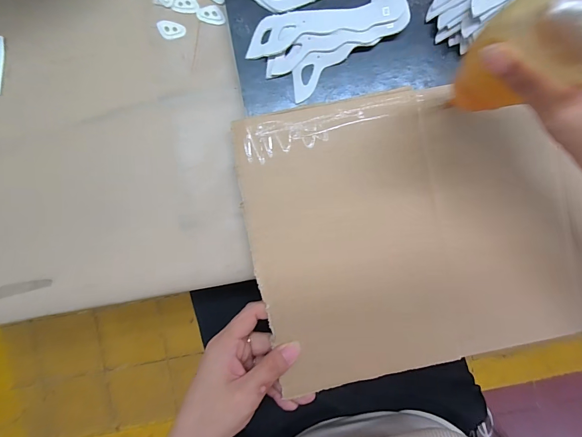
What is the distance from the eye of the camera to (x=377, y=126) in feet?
0.90

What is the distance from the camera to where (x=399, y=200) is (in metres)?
0.28

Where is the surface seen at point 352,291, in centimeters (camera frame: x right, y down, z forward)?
(5.5, 6.5, 28.8)

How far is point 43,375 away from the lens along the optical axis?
3.636ft

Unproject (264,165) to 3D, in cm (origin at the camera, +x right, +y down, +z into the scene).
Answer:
(-2.3, -4.6, 27.7)

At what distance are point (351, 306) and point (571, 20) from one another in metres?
0.24

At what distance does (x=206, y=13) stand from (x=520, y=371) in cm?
135.7

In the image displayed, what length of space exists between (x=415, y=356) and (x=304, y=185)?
179mm

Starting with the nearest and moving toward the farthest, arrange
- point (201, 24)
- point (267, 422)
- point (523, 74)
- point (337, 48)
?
point (523, 74)
point (337, 48)
point (201, 24)
point (267, 422)

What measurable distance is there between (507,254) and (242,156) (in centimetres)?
25.4

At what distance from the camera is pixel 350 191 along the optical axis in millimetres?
282

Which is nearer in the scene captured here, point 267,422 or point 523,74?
point 523,74

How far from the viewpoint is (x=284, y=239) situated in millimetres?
281

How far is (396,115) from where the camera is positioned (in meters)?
0.27

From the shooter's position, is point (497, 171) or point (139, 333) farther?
point (139, 333)

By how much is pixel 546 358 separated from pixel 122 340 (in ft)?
4.54

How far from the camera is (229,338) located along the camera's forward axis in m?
0.27

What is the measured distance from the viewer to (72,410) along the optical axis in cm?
107.9

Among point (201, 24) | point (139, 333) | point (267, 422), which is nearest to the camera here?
point (201, 24)

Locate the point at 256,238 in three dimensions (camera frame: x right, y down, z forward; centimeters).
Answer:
(-2.9, 1.6, 27.9)

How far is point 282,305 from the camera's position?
0.934 feet

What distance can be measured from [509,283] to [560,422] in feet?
4.37

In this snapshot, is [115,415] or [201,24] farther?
[115,415]
